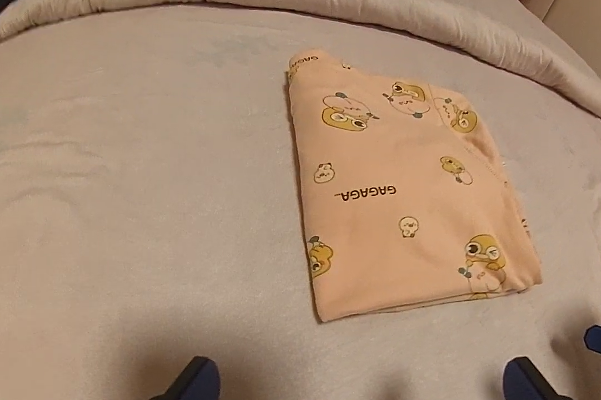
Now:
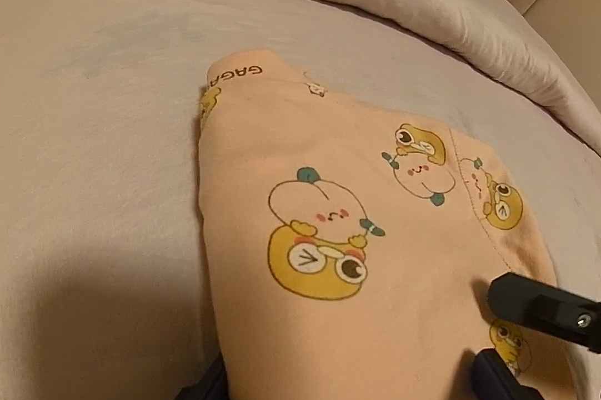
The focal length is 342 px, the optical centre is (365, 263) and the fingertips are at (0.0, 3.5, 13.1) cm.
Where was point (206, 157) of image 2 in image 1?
[293, 92]
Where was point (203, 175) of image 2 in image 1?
[292, 100]
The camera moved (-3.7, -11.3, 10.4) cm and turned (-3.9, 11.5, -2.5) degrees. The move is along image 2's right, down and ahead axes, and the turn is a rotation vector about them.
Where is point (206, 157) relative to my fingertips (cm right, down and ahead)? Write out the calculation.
In image 1: (293, 92)
Lens distortion: too large to triangulate
Depth by eye ≈ 11.1 cm
Right of the camera ≈ -5.8 cm
Down from the camera ≈ -3.9 cm
From the fingertips = (right, down, depth) - fingertips = (-5.8, -3.9, 11.1) - (0.0, 3.5, 13.1) = (-5.8, -7.4, -2.0) cm
Between the fingers? no
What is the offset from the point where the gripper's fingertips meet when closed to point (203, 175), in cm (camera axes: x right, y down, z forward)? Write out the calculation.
In image 1: (292, 100)
Lens distortion: too large to triangulate
Depth by eye ≈ 11.1 cm
Right of the camera ≈ -5.9 cm
Down from the camera ≈ -3.2 cm
From the fingertips = (right, down, depth) - fingertips = (-5.9, -3.2, 11.1) - (0.0, 3.5, 13.1) = (-5.9, -6.7, -2.0) cm
Between the fingers? no
